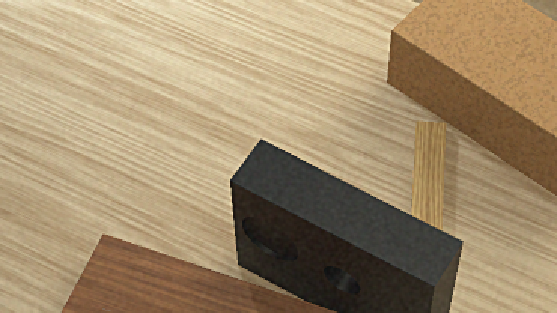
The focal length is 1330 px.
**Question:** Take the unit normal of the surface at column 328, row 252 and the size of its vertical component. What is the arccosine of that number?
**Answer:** 90°

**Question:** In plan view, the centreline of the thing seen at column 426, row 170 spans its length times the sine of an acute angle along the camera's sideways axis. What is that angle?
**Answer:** 7°

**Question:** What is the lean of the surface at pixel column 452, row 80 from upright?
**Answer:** 1°

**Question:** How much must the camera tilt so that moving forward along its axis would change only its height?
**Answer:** 34°

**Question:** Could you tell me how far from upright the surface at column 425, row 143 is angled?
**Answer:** 90°

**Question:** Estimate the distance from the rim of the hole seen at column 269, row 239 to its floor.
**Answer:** 0.4cm

